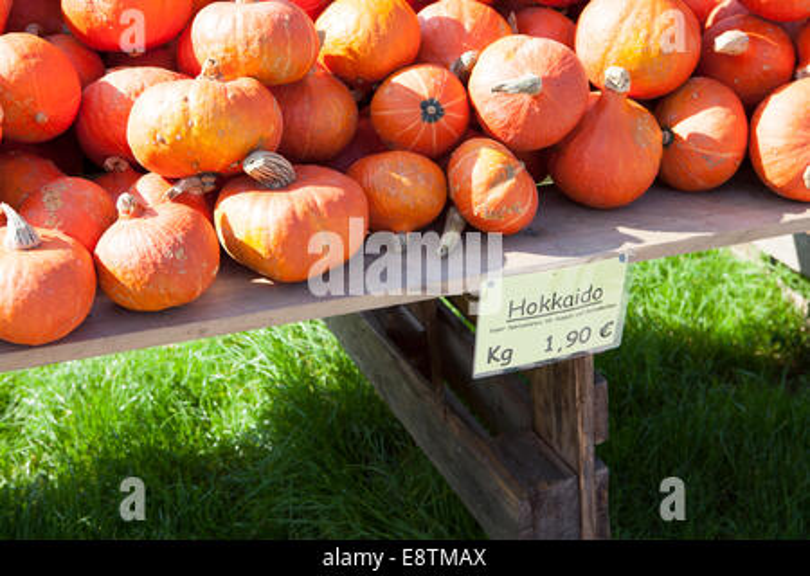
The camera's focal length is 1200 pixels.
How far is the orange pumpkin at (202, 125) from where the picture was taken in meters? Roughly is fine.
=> 1.3 m
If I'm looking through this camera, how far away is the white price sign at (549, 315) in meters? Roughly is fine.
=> 1.4 m
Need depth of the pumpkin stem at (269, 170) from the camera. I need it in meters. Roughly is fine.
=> 1.3 m
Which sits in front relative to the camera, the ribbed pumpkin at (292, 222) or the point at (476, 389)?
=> the ribbed pumpkin at (292, 222)
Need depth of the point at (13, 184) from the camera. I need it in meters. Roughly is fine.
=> 1.4 m
